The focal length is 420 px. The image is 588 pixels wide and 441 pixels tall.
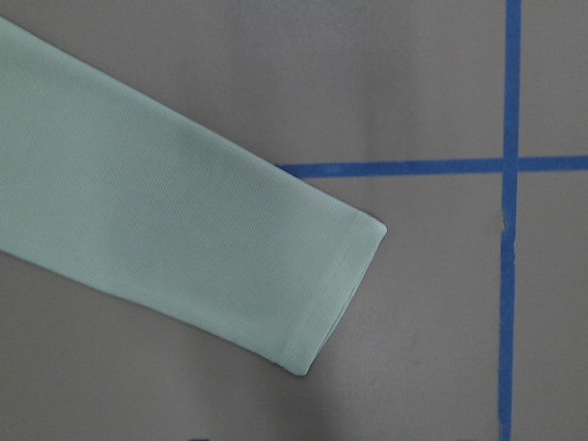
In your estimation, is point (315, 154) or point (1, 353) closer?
point (315, 154)

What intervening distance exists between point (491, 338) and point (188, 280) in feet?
0.717

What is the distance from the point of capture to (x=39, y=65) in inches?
11.42

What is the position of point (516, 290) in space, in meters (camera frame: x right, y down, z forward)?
(0.156, 0.050, 0.298)

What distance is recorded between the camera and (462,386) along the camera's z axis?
1.003 feet

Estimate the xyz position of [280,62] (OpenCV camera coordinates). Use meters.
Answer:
(-0.010, -0.108, 0.292)

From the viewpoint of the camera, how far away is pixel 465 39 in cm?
28.5

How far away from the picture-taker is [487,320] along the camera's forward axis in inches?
11.85

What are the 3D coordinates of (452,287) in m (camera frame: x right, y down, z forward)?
(0.111, 0.048, 0.300)

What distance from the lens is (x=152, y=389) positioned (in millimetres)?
315

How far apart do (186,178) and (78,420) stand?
0.203m

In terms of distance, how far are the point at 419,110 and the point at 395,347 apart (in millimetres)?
168

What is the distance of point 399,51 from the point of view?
0.943ft

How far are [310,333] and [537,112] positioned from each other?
0.713 feet

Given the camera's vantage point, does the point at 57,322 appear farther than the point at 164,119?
Yes

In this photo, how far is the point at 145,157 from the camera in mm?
293

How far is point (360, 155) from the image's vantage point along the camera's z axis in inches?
11.59

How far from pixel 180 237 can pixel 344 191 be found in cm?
11.9

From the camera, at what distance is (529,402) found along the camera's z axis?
11.99 inches

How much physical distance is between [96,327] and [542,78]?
35.9 centimetres
